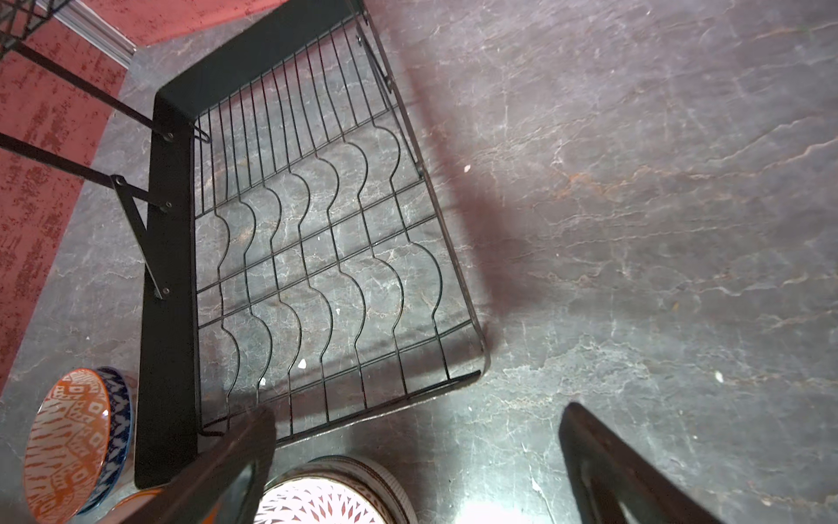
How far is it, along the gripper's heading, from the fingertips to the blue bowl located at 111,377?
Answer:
5.5 inches
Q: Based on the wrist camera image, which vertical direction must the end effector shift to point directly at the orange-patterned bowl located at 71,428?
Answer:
Down
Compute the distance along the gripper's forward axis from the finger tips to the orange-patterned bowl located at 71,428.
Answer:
5.3 inches
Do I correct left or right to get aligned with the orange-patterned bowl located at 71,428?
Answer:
Left
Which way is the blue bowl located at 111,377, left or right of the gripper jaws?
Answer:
Left
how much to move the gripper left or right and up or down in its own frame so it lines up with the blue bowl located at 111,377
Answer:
11.0 inches left, 5.2 inches down
